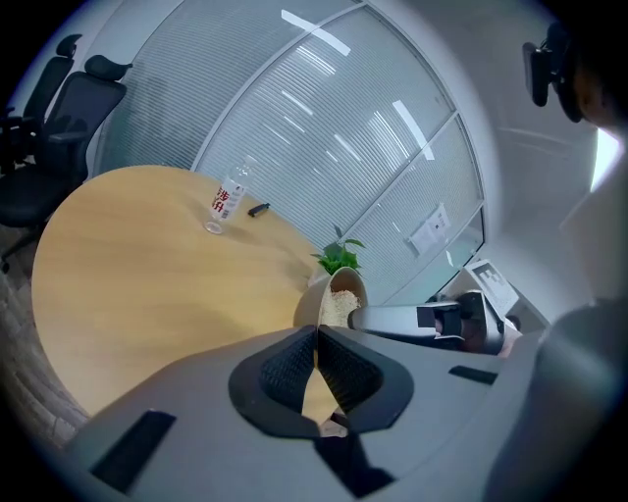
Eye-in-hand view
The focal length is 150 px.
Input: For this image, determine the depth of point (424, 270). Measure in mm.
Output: The distance between the lens and point (424, 270) is 1187 mm.
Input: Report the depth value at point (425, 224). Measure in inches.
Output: The z-distance from the camera to point (425, 224) is 39.2 in.
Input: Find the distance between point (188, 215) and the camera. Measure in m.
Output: Looking through the camera, point (188, 215) is about 0.344 m away.
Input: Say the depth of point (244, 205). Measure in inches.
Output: The depth of point (244, 205) is 25.4 in.
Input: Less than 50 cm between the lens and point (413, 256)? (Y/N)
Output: N
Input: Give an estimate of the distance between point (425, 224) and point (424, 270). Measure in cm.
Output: As the crow flies, point (425, 224) to point (424, 270) is 46.0 cm.
